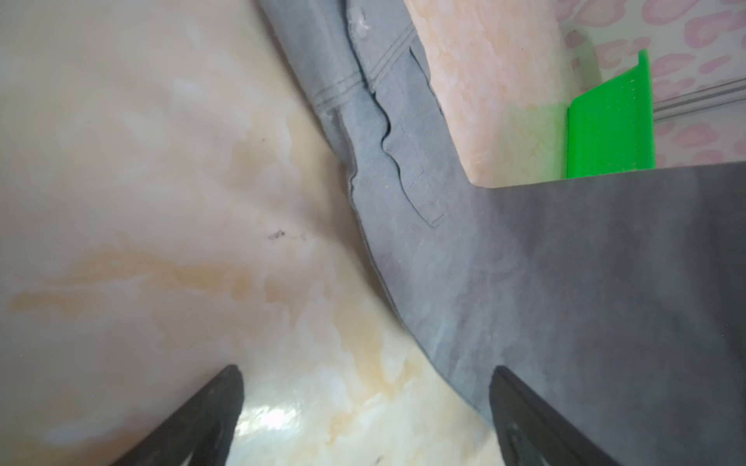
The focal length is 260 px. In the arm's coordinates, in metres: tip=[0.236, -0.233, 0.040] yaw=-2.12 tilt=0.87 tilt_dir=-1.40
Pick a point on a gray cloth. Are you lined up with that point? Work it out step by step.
Gray cloth: at (579, 282)
Where the gripper would land if lowered straight down: (313, 357)
Offset right in the image ≈ 0.150 m
Offset up in the image ≈ 0.025 m
Image right, in the arm's axes = (cos(yaw), sin(yaw)) = (cos(-2.12), sin(-2.12)) = (-0.522, -0.853)
Image up, in the arm's axes = (-sin(yaw), cos(yaw)) = (0.853, -0.522)
Move = offset right * image right + offset up * image up = 0.150 * (-0.522, -0.853) + 0.025 * (0.853, -0.522) = (-0.057, -0.141) m
New position = tip + move = (0.236, -0.233) + (-0.057, -0.141) = (0.179, -0.374) m
Distance to move = sqrt((-0.057)^2 + (-0.141)^2) = 0.152 m
Lined up (within 0.02 m)? 0.152 >= 0.02, so no
